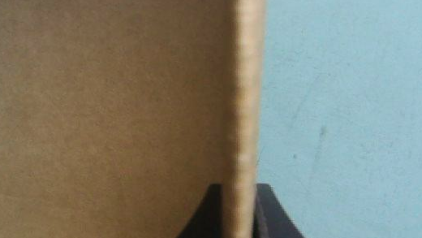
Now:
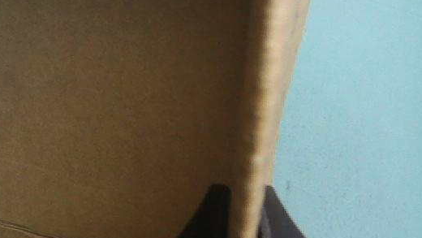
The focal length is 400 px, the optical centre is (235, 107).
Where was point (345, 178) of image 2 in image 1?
[395, 122]
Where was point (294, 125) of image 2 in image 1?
[335, 61]
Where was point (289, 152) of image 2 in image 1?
[327, 93]
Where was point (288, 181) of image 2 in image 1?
[323, 126]
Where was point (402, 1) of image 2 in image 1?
out of view
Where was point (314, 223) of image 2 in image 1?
[351, 173]
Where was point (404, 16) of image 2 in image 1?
out of view
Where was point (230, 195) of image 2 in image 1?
on the gripper
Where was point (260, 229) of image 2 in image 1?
on the gripper
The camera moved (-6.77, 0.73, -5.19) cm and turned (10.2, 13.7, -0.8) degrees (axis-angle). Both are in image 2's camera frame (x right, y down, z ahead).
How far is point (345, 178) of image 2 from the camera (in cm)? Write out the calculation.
Match in image 1: (395, 122)
Lens distortion: small
With the camera's turn undone = (395, 122) rotated by (-10.2, -13.7, 0.8) degrees = (293, 193)
Shift in x = 293 - 345 = -52 px
Pixels from centre = 293 - 235 = 58 px
Depth = (focal length * move right - pixels from centre * move ahead) / shift = (400 * (-6.77) - 58 * (-5.19)) / (-52) = (-2708 - (-301.02)) / (-52) = -2406.98 / (-52) = 46.3 cm
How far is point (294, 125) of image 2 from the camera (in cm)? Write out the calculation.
Match in image 1: (335, 61)
Lens distortion: small
With the camera's turn undone = (335, 61) rotated by (-10.2, -13.7, 0.8) degrees = (237, 134)
Shift in x = 237 - 294 = -57 px
Pixels from centre = 237 - 235 = 2 px
Depth = (focal length * move right - pixels from centre * move ahead) / shift = (400 * (-6.77) - 2 * (-5.19)) / (-57) = (-2708 - (-10.38)) / (-57) = -2697.62 / (-57) = 47.3 cm
